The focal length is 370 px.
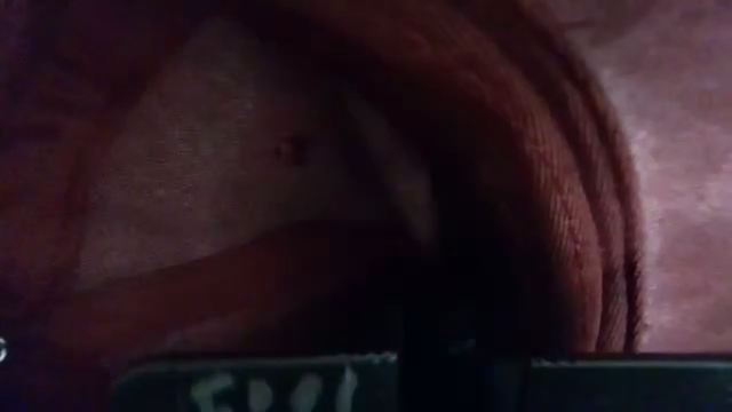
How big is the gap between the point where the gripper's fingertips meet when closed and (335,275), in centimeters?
2.2

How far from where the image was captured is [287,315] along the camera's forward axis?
11.6 cm

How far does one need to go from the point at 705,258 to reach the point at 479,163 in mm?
102

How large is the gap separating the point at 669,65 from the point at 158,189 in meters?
0.160

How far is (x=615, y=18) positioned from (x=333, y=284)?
115 millimetres

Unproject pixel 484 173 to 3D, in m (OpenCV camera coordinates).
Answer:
(0.031, -0.010, 0.100)

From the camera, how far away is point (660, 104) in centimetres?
11.5

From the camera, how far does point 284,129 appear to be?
10.8cm

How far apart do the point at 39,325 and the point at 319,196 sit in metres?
0.097

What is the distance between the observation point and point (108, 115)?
4.14 inches

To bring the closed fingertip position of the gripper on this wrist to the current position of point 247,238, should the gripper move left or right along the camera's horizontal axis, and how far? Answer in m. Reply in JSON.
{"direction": "left", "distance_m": 0.048}

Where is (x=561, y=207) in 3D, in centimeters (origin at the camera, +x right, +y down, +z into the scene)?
(5.0, -0.1, 9.6)

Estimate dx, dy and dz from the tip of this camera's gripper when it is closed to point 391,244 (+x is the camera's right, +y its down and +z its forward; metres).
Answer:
(-0.003, -0.008, 0.006)

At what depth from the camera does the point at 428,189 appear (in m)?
0.112

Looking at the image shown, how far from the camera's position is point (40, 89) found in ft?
0.319

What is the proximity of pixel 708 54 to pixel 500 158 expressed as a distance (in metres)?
0.077

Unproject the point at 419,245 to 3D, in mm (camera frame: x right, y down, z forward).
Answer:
(16, 11, 116)

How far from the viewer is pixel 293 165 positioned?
0.366ft

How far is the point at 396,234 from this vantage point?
0.115 metres

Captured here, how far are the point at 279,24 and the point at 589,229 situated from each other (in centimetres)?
9.9

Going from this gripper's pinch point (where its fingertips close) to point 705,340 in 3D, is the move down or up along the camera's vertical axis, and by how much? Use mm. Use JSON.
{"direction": "down", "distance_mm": 32}

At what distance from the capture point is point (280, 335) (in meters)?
0.117
